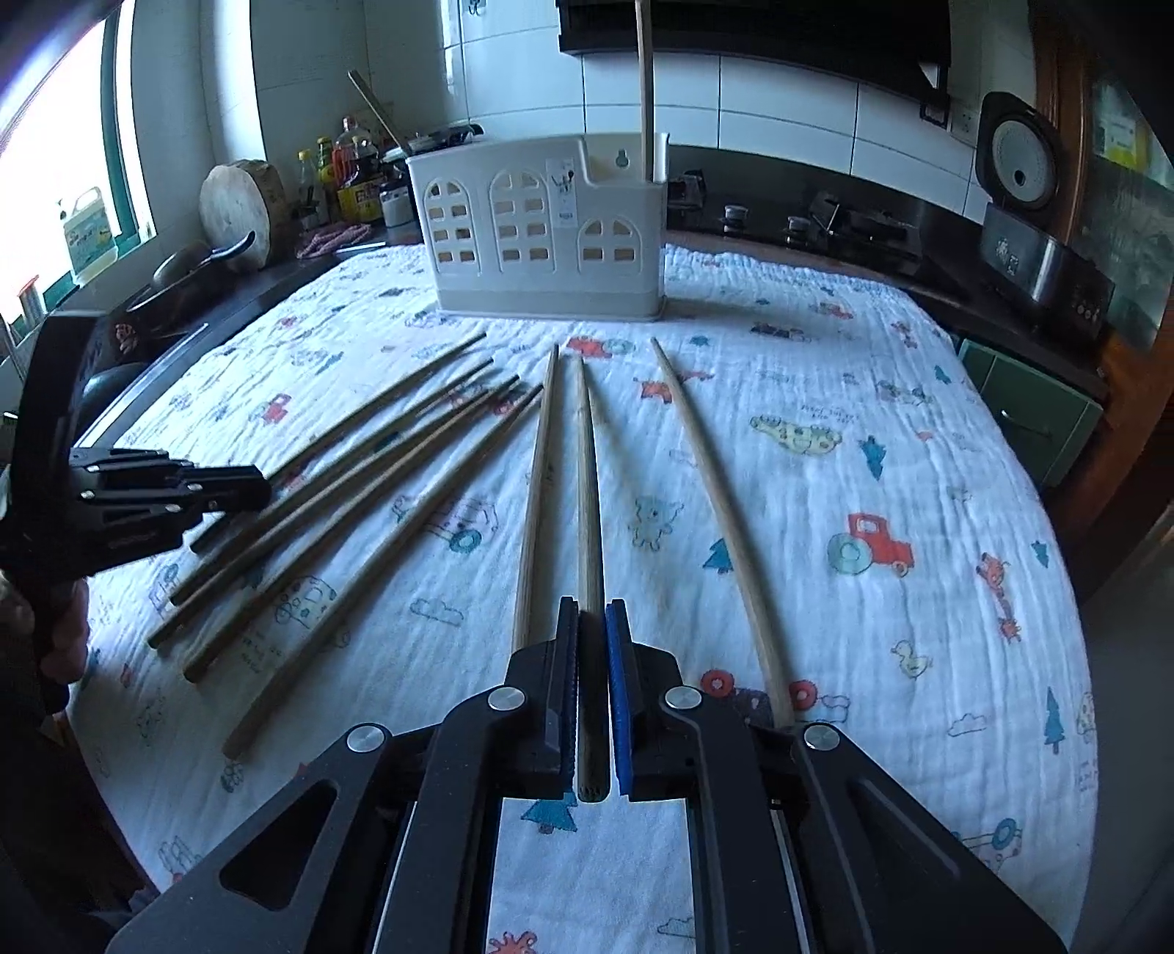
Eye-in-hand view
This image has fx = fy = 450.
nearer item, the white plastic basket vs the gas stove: the white plastic basket
